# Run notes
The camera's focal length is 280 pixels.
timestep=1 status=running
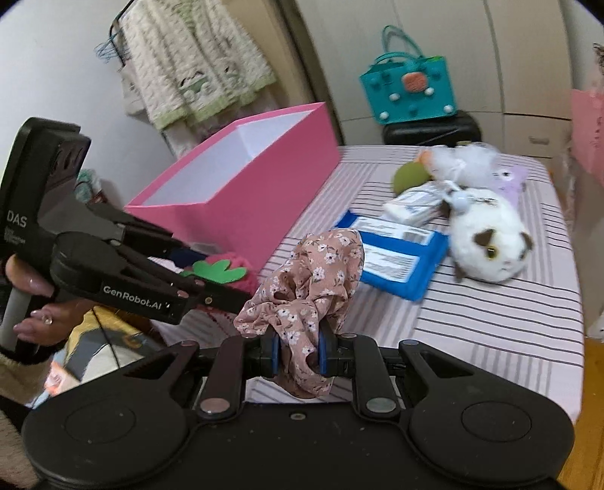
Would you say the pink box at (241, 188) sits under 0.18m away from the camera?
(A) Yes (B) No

B

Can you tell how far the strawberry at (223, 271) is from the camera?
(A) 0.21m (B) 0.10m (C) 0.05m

A

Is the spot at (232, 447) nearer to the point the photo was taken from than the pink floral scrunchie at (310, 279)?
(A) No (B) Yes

B

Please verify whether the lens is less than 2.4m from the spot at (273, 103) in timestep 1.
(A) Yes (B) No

A

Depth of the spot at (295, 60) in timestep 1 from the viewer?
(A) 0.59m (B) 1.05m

B

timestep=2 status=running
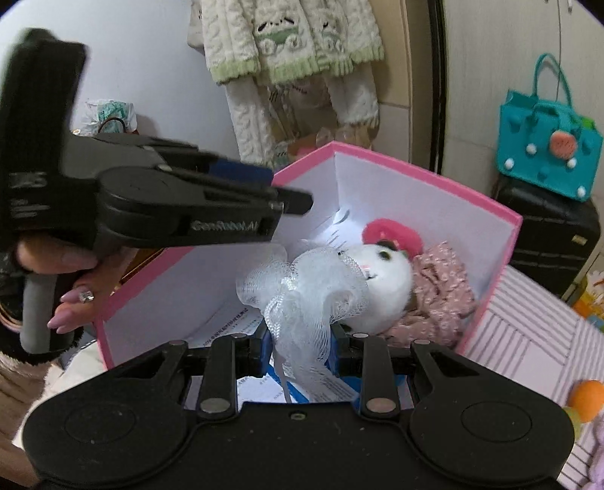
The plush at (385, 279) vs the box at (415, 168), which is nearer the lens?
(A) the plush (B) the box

A

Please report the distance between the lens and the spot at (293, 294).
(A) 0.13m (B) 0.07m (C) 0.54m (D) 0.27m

A

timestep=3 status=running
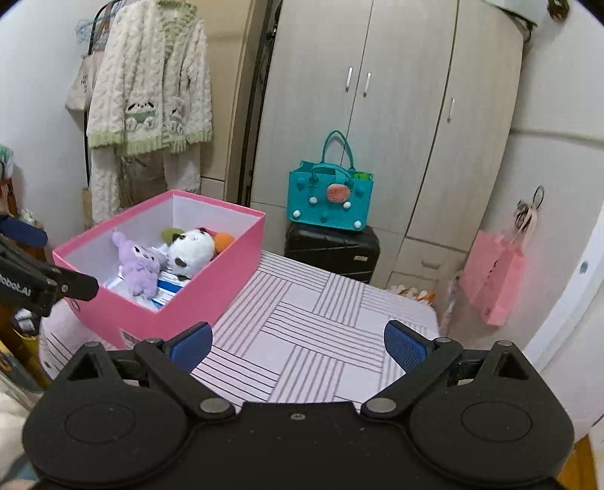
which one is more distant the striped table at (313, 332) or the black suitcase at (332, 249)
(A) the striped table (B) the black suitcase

B

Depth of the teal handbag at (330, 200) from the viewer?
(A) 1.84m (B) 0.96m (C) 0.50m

B

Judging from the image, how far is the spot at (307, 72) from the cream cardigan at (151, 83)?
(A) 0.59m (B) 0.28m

A

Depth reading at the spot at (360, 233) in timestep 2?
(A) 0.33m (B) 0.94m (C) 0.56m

A

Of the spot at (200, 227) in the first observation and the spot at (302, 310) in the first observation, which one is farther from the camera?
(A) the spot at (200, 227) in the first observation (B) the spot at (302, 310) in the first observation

A

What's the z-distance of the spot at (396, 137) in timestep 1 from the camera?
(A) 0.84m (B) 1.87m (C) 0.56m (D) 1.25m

A

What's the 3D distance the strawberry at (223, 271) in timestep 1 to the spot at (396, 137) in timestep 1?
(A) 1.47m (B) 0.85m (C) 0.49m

B

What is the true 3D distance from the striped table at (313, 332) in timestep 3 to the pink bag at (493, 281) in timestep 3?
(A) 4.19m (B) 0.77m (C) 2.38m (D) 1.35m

B

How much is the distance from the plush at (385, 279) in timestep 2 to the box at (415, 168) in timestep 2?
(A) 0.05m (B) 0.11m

B

